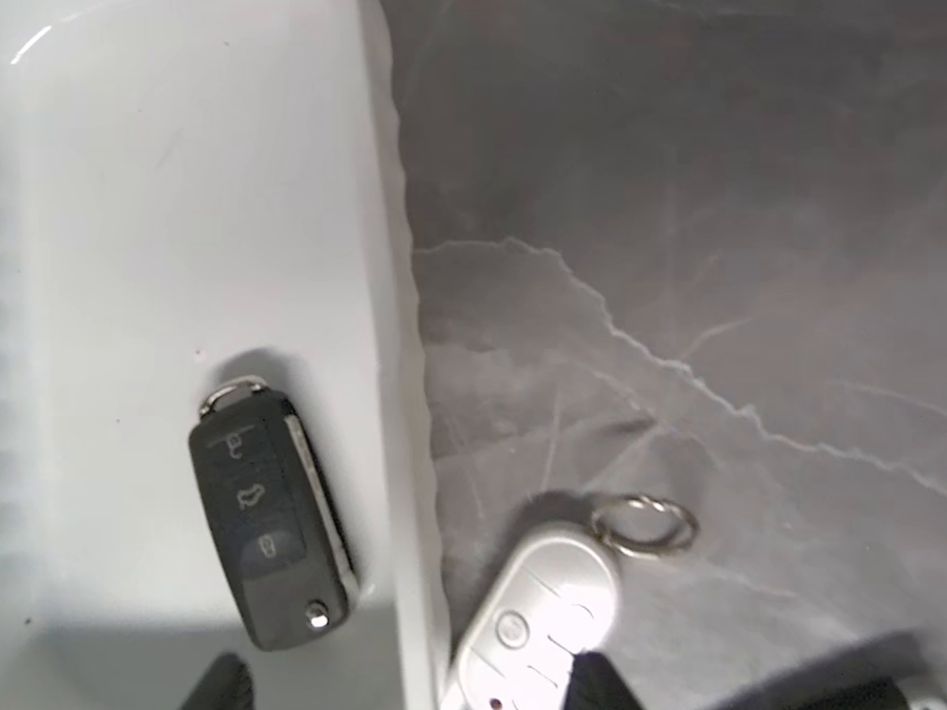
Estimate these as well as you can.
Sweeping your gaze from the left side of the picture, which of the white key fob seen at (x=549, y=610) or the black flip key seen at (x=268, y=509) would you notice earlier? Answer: The black flip key
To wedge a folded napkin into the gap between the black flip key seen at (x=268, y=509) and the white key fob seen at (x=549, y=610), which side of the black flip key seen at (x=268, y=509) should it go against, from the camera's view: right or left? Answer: Right
